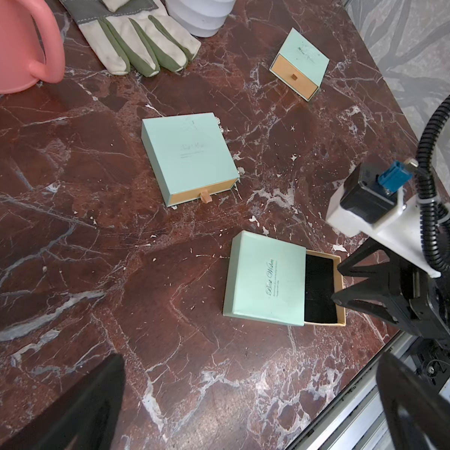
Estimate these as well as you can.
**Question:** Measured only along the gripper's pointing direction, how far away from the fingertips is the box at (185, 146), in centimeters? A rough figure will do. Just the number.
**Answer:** 25

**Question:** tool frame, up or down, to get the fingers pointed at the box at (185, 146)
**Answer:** up

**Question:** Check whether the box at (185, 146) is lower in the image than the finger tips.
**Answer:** no

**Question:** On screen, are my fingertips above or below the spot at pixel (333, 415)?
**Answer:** above

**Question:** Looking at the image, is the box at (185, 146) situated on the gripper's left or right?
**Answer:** left

